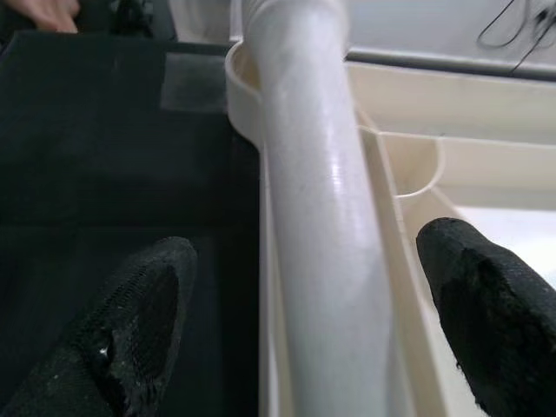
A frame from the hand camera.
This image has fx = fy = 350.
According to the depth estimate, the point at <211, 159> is 8.4 inches from the camera.
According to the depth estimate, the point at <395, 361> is 3.6 inches from the camera.
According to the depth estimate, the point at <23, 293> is 6.2 inches from the camera.
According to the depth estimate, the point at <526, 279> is 2.7 inches from the camera.
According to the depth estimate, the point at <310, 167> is 4.5 inches from the camera.
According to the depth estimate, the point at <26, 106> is 8.5 inches from the camera.
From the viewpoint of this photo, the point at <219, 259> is 7.0 inches away.
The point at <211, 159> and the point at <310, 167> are 4.4 inches apart.
